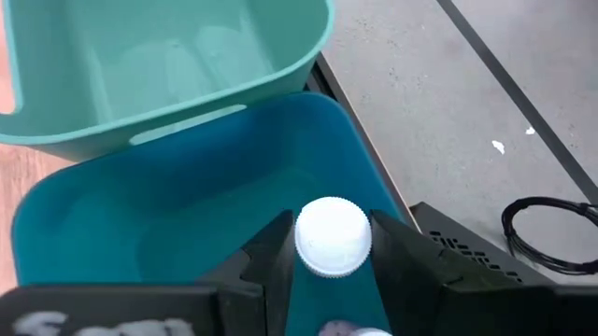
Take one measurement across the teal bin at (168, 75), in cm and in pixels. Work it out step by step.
Real size ≈ 13.2 cm
Edge pixels: (12, 80), (306, 80)
Size in the image = 306 − 12 = 294 px
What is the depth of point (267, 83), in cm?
11.1
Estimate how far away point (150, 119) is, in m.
0.103
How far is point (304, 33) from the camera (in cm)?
15.2
